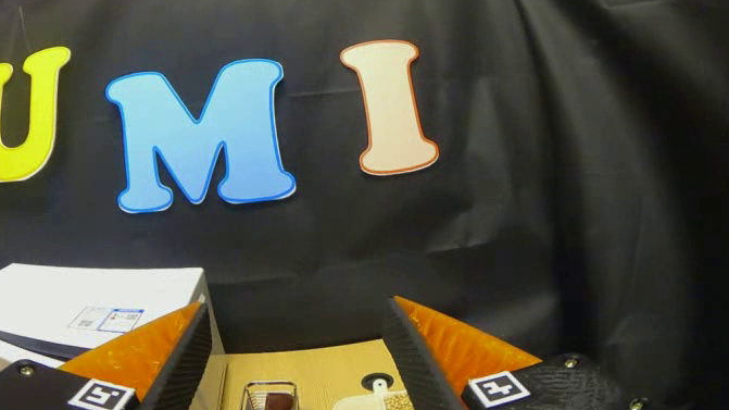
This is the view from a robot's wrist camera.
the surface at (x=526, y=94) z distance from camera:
68.5 centimeters.
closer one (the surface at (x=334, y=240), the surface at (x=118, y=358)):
The surface at (x=118, y=358).
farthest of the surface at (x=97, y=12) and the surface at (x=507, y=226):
The surface at (x=507, y=226).
